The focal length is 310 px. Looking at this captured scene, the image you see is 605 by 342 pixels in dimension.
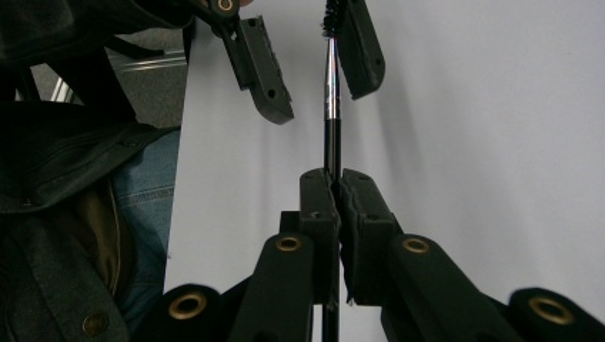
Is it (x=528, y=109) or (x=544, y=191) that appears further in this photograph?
(x=528, y=109)

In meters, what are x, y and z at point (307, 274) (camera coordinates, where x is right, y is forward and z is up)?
(0.001, 0.064, -0.021)

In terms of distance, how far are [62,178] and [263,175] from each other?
0.714 feet

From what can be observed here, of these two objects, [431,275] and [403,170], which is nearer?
[431,275]

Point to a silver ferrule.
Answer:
[333,84]

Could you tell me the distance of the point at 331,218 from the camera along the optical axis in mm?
82

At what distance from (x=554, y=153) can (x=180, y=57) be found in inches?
47.23

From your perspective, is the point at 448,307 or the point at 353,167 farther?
the point at 353,167

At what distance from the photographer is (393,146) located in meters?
0.22

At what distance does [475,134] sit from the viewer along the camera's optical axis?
0.715 feet

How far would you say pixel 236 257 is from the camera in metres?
0.20

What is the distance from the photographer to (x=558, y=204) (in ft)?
0.62

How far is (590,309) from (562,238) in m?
0.04

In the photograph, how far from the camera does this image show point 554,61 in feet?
0.79

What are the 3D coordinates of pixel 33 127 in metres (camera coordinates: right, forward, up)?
(-0.286, 0.329, 0.048)

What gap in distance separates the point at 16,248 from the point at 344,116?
289 millimetres

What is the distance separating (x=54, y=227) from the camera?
10.86 inches

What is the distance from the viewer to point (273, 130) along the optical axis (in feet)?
0.78
